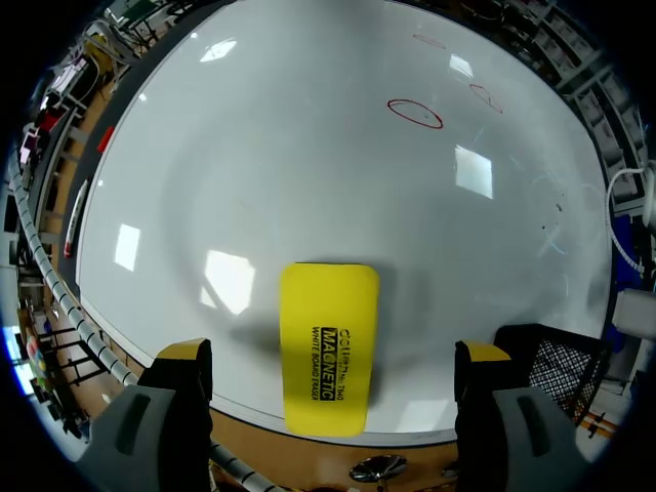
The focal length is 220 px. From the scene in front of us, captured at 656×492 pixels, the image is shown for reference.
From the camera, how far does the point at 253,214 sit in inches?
5.21

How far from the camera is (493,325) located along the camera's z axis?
130 mm

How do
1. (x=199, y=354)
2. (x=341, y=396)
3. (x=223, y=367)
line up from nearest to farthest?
(x=199, y=354), (x=341, y=396), (x=223, y=367)

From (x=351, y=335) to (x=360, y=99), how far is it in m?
0.167

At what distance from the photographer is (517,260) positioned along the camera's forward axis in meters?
0.133

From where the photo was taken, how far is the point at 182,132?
13.6 centimetres

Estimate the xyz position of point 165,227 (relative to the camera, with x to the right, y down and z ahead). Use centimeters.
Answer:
(-13.1, -1.9, 13.1)

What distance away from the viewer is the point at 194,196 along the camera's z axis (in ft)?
0.435

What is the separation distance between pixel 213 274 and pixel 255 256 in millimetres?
34

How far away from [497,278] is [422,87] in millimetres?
177

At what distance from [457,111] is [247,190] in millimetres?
191

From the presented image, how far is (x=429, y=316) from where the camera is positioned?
0.130 m

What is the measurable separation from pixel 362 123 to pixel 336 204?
0.067 m

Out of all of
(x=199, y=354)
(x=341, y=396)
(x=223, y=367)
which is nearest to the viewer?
(x=199, y=354)

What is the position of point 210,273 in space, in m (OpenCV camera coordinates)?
(-0.083, 0.015, 0.129)

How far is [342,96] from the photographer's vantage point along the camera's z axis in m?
0.140

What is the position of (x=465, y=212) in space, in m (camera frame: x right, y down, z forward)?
(0.096, -0.028, 0.135)

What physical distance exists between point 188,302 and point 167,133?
157mm

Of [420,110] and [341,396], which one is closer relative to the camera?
[341,396]

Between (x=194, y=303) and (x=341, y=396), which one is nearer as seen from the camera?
(x=341, y=396)

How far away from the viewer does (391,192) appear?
0.135m

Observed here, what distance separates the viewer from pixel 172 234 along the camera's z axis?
0.130m
